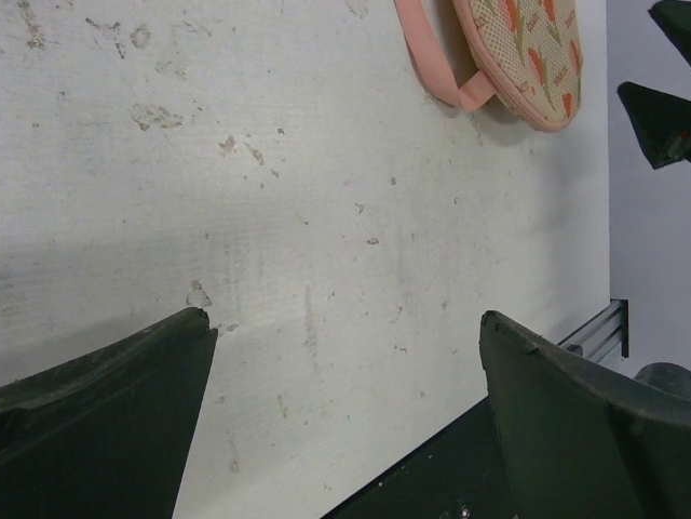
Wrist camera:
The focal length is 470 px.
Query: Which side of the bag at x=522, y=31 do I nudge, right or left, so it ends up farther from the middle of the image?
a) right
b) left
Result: b
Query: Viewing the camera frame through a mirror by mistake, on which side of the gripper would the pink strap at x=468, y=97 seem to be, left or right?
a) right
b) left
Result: b
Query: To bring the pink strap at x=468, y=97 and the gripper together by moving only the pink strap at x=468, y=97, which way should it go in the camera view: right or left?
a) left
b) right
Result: a
